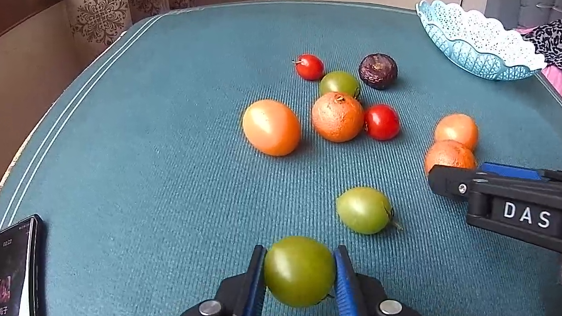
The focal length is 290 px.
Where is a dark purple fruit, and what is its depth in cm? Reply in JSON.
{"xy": [376, 71], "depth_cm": 26.5}
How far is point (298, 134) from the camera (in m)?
0.20
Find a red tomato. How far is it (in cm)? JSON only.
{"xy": [382, 119], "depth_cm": 20.8}
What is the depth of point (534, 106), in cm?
28.6
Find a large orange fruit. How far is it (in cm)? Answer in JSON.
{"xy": [338, 117], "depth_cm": 19.9}
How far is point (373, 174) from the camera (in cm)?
19.9
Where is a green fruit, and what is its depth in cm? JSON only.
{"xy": [299, 265], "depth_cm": 10.4}
